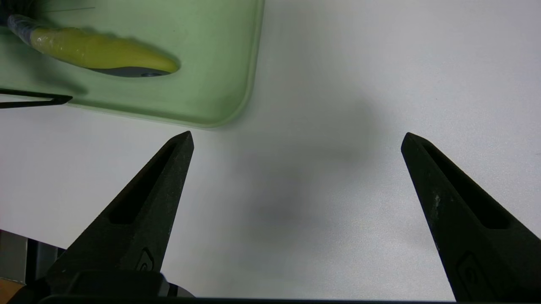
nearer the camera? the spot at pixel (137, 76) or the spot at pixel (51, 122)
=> the spot at pixel (137, 76)
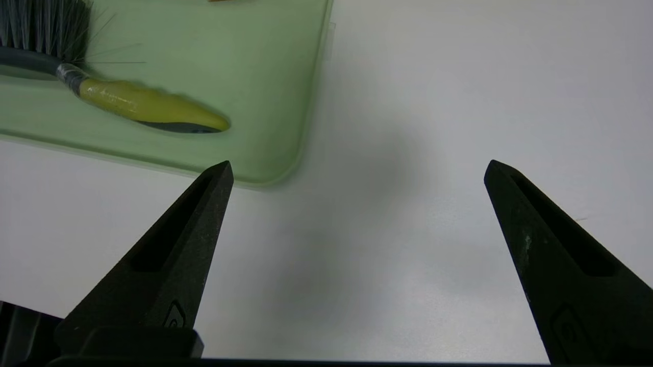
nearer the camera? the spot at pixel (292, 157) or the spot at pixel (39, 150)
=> the spot at pixel (292, 157)
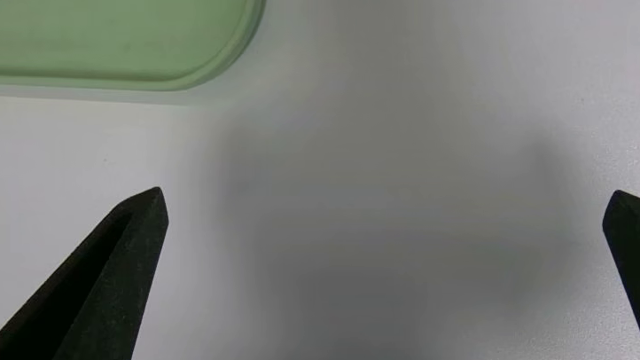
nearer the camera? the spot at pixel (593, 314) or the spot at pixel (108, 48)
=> the spot at pixel (593, 314)
